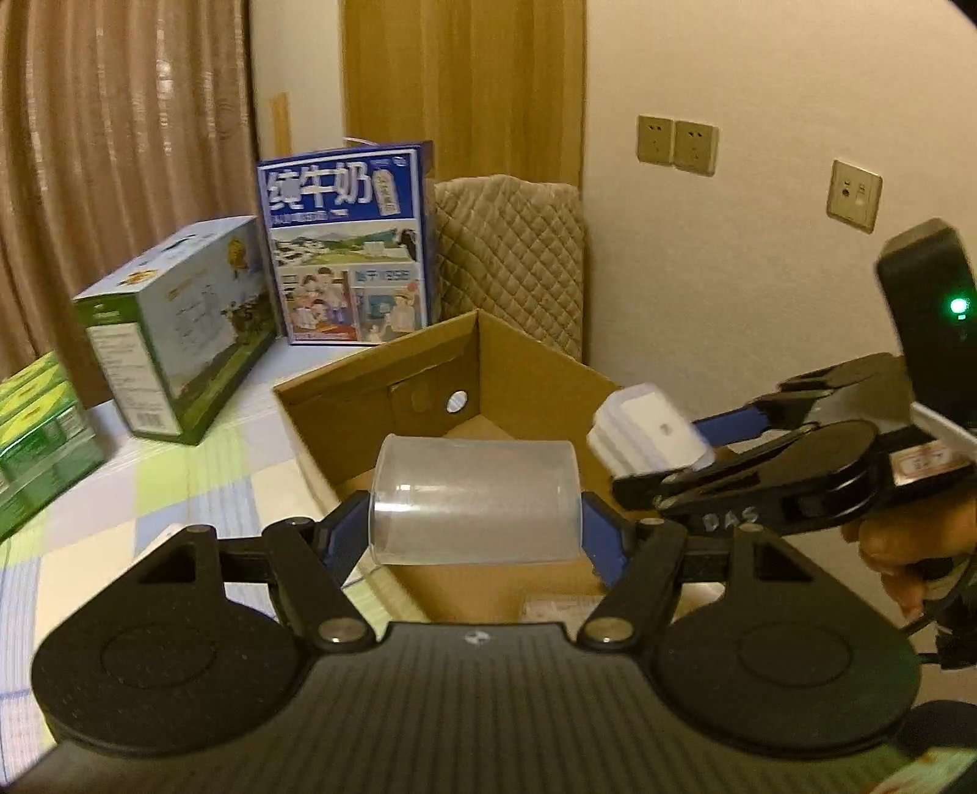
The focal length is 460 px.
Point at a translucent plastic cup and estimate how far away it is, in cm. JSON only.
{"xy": [449, 500], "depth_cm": 14.0}
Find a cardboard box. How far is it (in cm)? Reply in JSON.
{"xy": [177, 326], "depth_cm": 42.6}
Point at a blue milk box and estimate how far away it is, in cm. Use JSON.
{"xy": [347, 216], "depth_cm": 53.4}
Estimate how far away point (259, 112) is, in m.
1.007
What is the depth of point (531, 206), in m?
0.766
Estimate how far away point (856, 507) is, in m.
0.100
